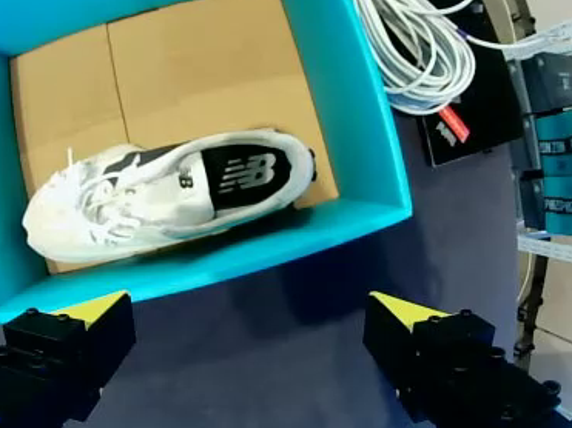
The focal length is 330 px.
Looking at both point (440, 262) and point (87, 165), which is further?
point (440, 262)

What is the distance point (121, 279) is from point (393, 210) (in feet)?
0.743

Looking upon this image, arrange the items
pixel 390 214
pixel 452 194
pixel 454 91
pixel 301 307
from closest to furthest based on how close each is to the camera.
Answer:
pixel 390 214, pixel 454 91, pixel 301 307, pixel 452 194

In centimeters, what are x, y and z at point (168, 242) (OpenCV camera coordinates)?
(-9.4, 2.5, 25.1)

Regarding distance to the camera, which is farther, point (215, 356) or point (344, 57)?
point (215, 356)

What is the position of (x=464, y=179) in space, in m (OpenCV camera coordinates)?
(0.257, -0.043, 0.412)

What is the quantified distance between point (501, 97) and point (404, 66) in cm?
24.5

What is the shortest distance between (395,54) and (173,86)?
0.795 feet

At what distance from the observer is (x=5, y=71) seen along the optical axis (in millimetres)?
253

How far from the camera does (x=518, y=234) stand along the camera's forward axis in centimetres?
115.5

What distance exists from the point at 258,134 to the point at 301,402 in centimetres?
35.8

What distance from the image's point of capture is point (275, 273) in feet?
1.200

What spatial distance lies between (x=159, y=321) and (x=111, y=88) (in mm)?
272

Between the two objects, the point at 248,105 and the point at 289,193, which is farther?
the point at 248,105

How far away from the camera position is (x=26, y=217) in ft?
0.799

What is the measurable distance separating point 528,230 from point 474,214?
3.528 feet

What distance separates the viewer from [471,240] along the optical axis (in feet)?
1.398

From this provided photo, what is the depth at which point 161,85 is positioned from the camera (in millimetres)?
314

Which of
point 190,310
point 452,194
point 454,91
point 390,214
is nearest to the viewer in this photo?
point 390,214

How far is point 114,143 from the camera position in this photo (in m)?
0.310

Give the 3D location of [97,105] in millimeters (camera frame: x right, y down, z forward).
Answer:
(-206, -117, 299)

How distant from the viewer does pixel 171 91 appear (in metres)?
0.317

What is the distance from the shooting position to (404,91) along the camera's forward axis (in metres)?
0.288
